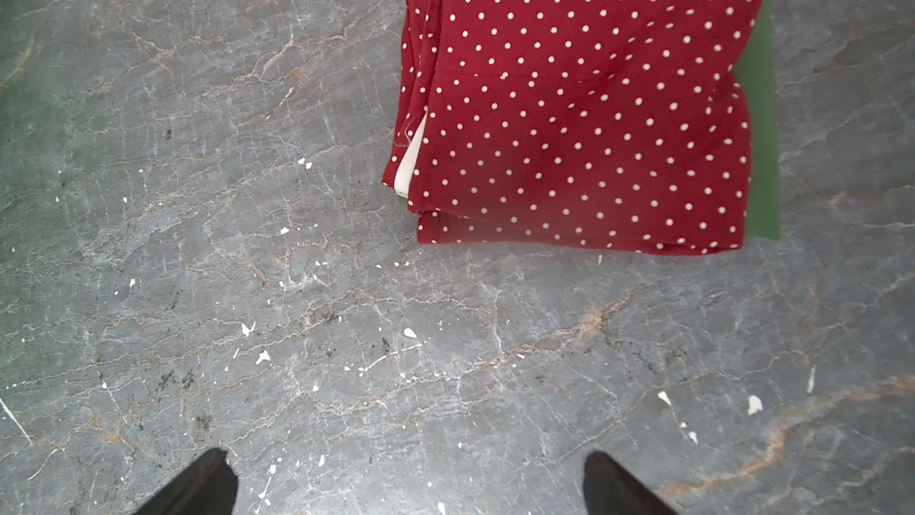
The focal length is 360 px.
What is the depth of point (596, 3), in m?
0.200
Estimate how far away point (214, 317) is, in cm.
27.6
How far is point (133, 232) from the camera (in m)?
0.300
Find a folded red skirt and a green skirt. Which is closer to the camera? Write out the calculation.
Folded red skirt: at (583, 107), depth ≈ 19.8 cm
Green skirt: at (762, 174), depth ≈ 22.7 cm
Comparison: 19.8 < 22.7
Closer to the camera: folded red skirt
